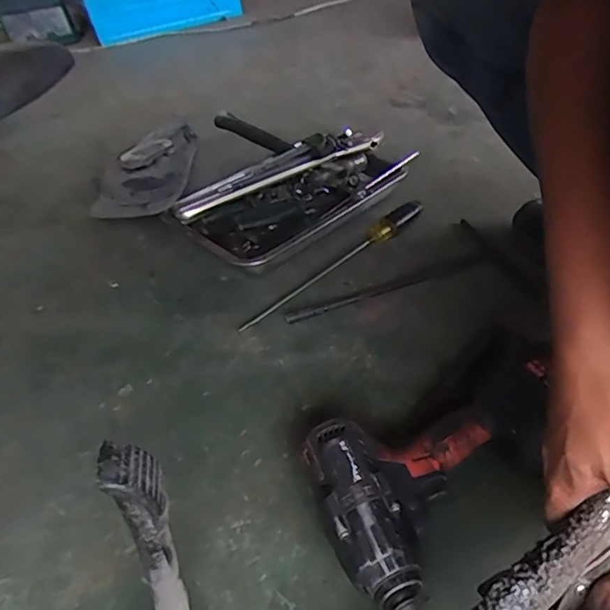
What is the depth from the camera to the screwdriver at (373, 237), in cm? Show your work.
Edges: (239, 326), (421, 204)
Real size across the line of sight ≈ 30.9 cm
Size in pixels = √((421 - 239)² + (326 - 204)²) = 219 px
Focal length ≈ 540 px
Distance from the camera = focal length × real size / size in pixels = 540 × 30.9 / 219 = 76.2 cm
